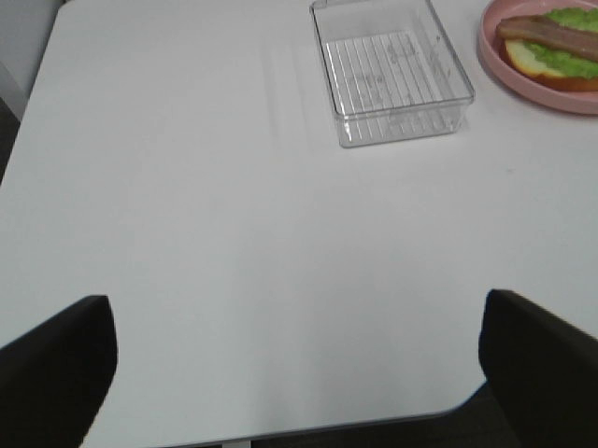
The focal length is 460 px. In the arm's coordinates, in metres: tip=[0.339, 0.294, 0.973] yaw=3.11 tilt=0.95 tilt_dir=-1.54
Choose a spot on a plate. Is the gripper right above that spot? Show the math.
Plate: at (570, 102)
Going straight down, the gripper lands at: (313, 440)
Gap right in the image ≈ 0.255 m
Gap up in the image ≈ 0.294 m
Image right, in the arm's axes = (cos(yaw), sin(yaw)) = (cos(3.11), sin(3.11)) = (-1.000, 0.032)
Image up, in the arm's axes = (-sin(yaw), cos(yaw)) = (-0.032, -1.000)
Move = gap right × image right + gap up × image up = 0.255 × (-1.000, 0.032) + 0.294 × (-0.032, -1.000) = (-0.264, -0.286) m
Goal = tip + move = (0.339, 0.294) + (-0.264, -0.286) = (0.075, 0.008) m
Distance to move = √((-0.264)² + (-0.286)²) = 0.389 m
Lined up (within 0.02 m)? 0.389 ≥ 0.02, so no
